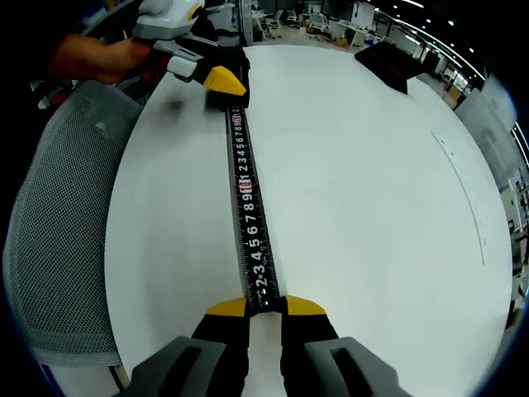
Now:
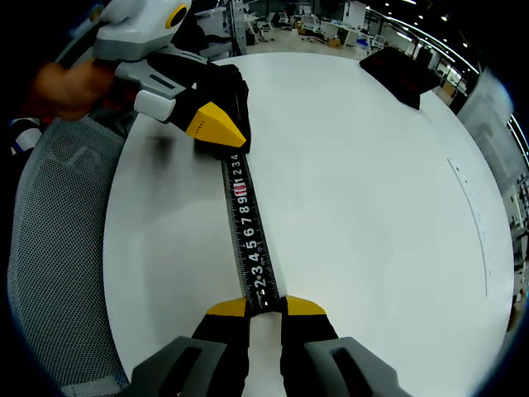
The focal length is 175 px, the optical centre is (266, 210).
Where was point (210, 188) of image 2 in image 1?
[213, 131]
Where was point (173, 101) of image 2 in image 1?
[195, 63]
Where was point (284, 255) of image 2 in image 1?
[267, 173]
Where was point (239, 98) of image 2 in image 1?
[242, 67]
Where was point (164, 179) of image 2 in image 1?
[176, 129]
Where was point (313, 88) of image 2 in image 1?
[307, 72]
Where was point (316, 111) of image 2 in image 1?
[305, 86]
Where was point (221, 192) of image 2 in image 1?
[222, 133]
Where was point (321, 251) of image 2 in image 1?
[299, 173]
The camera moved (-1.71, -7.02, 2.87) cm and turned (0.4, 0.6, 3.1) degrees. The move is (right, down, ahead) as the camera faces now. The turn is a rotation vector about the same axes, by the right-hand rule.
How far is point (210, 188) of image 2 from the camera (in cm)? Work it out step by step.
Match in image 1: (213, 131)
Lens distortion: too large to triangulate
Estimated depth ≈ 16.4 cm
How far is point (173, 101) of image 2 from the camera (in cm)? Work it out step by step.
Match in image 1: (195, 63)
Lens distortion: too large to triangulate
Estimated depth ≈ 9.5 cm
